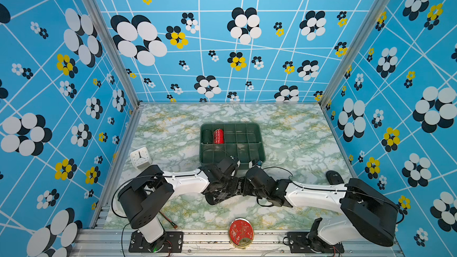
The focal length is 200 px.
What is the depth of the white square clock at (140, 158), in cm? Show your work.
Physical span ≈ 9.7 cm
Endpoints: (131, 162), (150, 155)
Apparent span = sqrt((150 - 131)^2 + (162 - 155)^2) = 20 px
Depth = focal length * physical span / apparent span = 200 * 9.7 / 20 = 97.0 cm
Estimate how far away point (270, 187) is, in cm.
67.7
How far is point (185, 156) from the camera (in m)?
0.994
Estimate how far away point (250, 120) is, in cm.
113.9
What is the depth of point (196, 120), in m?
1.142
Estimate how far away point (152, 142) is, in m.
1.046
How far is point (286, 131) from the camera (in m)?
1.091
